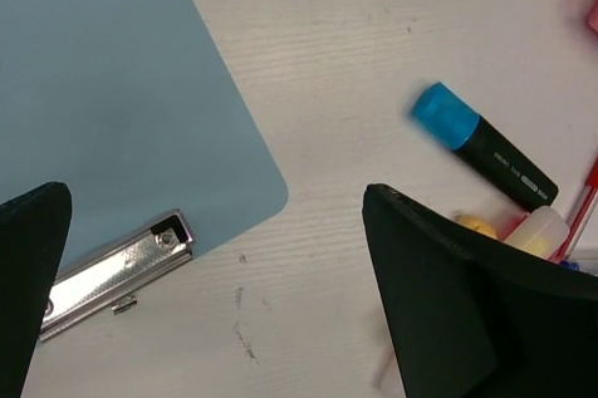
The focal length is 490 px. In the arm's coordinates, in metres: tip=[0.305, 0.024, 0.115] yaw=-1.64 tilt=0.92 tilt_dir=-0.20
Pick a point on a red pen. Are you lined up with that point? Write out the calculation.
Red pen: pixel (592, 190)
Where the gripper would land if lowered vertically: (187, 175)
Gap right in the image: about 0.255 m
Gap up in the image: about -0.011 m
Image right, in the arm's axes = (cos(yaw), sin(yaw)) = (cos(-1.64), sin(-1.64)) = (-0.069, -0.998)
Image up, in the arm's axes = (-sin(yaw), cos(yaw)) = (0.998, -0.069)
Move = gap right * image right + gap up * image up = 0.255 * (-0.069, -0.998) + (-0.011) * (0.998, -0.069) = (-0.029, -0.254) m
New position = tip + move = (0.305, 0.024) + (-0.029, -0.254) = (0.276, -0.230) m
Length of the move = sqrt((-0.029)^2 + (-0.254)^2) = 0.256 m
Lined up (within 0.02 m)? 0.256 >= 0.02, so no
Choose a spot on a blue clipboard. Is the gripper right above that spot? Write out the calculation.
Blue clipboard: pixel (23, 45)
Where the gripper would land if lowered vertically: (187, 175)
Gap right in the image: about -0.085 m
Gap up in the image: about 0.068 m
Image right, in the arm's axes = (cos(yaw), sin(yaw)) = (cos(-1.64), sin(-1.64)) = (-0.069, -0.998)
Image up, in the arm's axes = (-sin(yaw), cos(yaw)) = (0.998, -0.069)
Move = gap right * image right + gap up * image up = -0.085 * (-0.069, -0.998) + 0.068 * (0.998, -0.069) = (0.074, 0.080) m
New position = tip + move = (0.305, 0.024) + (0.074, 0.080) = (0.379, 0.104) m
Length of the move = sqrt(0.074^2 + 0.080^2) = 0.109 m
Lined up (within 0.02 m)? 0.109 >= 0.02, so no
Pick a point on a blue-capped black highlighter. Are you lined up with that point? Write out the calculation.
Blue-capped black highlighter: pixel (445, 116)
Where the gripper would land if lowered vertically: (187, 175)
Gap right in the image: about 0.143 m
Gap up in the image: about 0.033 m
Image right, in the arm's axes = (cos(yaw), sin(yaw)) = (cos(-1.64), sin(-1.64)) = (-0.069, -0.998)
Image up, in the arm's axes = (-sin(yaw), cos(yaw)) = (0.998, -0.069)
Move = gap right * image right + gap up * image up = 0.143 * (-0.069, -0.998) + 0.033 * (0.998, -0.069) = (0.023, -0.145) m
New position = tip + move = (0.305, 0.024) + (0.023, -0.145) = (0.328, -0.121) m
Length of the move = sqrt(0.023^2 + (-0.145)^2) = 0.147 m
Lined up (within 0.02 m)? 0.147 >= 0.02, so no
